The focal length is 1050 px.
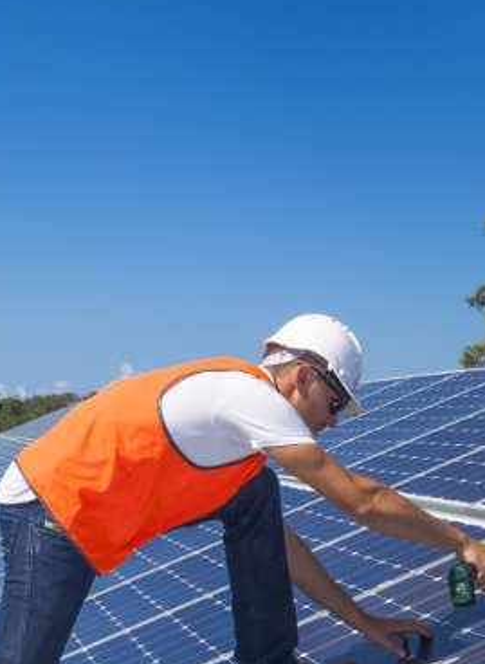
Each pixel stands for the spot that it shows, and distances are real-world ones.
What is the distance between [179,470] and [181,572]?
14.5 ft

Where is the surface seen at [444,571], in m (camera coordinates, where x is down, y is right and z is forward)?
(1.48, 1.25, 6.38)

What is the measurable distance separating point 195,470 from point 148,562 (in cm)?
538

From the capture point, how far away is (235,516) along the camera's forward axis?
5.07 metres

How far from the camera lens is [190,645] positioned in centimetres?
676

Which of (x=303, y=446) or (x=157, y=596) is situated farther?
(x=157, y=596)

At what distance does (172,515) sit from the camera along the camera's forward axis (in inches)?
188

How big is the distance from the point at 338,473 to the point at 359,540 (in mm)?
3533

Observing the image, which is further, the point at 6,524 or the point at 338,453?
the point at 338,453

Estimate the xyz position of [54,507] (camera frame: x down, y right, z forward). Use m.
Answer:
(0.75, -0.80, 4.52)

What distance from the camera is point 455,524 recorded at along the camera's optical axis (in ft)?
24.0

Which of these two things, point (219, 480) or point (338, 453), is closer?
point (219, 480)

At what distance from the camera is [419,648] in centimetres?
530

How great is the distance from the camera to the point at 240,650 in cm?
522

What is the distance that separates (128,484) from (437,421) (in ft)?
27.5

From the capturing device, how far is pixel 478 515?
736 centimetres

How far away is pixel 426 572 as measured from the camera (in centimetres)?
644

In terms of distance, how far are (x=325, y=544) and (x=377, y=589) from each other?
1.58 m

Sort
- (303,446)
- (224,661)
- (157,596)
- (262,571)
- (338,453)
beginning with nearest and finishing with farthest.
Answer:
(303,446) < (262,571) < (224,661) < (157,596) < (338,453)

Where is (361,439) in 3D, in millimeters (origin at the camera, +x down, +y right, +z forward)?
(1333, 1476, 12976)

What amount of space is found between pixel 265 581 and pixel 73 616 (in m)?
0.99

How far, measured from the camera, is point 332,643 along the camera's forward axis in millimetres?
5907

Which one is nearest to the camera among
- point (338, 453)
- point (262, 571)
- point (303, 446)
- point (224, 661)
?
point (303, 446)
